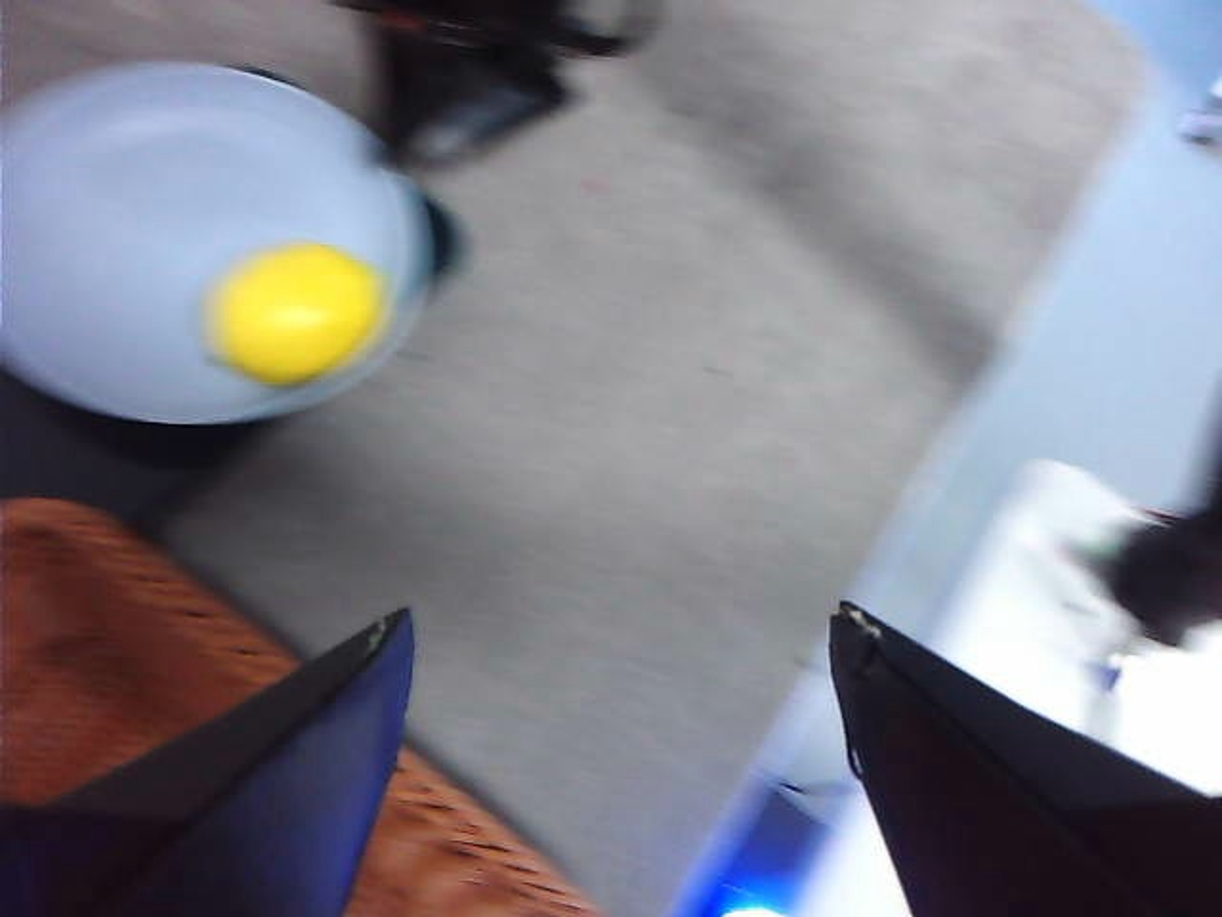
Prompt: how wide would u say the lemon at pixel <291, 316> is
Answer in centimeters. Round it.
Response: ~8 centimeters

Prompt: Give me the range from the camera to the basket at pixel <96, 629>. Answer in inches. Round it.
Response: ~14 inches

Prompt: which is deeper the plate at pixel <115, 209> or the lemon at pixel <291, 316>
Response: The plate

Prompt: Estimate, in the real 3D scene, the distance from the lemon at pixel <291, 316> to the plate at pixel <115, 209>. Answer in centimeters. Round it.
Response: ~14 centimeters

